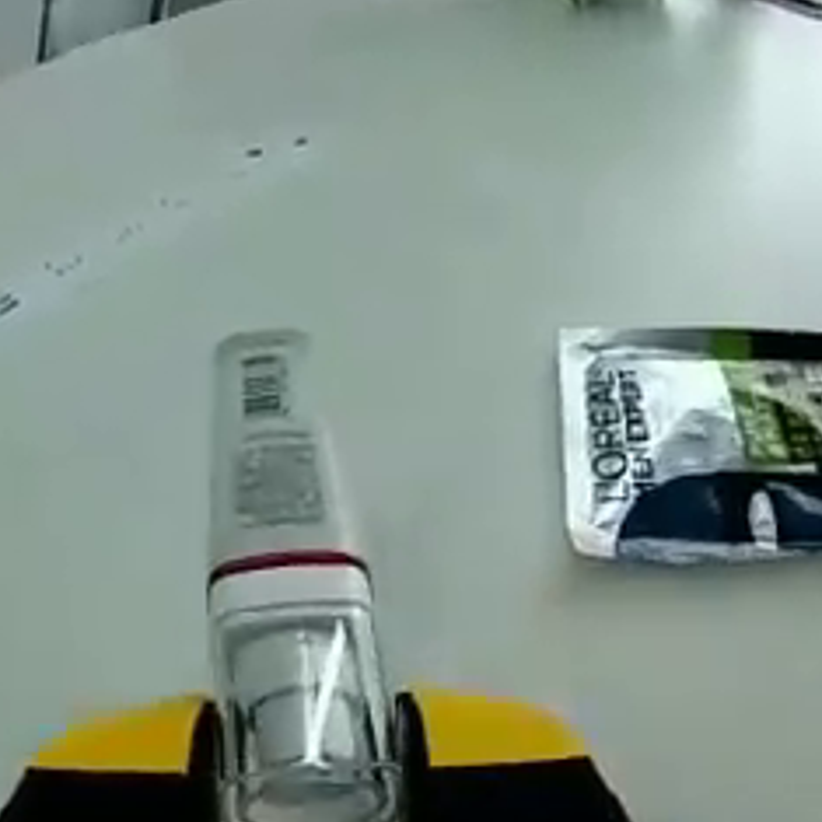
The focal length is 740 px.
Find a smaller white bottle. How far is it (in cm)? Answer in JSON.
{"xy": [309, 771], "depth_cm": 8.9}
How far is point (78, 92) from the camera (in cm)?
71.1
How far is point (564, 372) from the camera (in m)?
0.264
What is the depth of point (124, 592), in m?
0.216
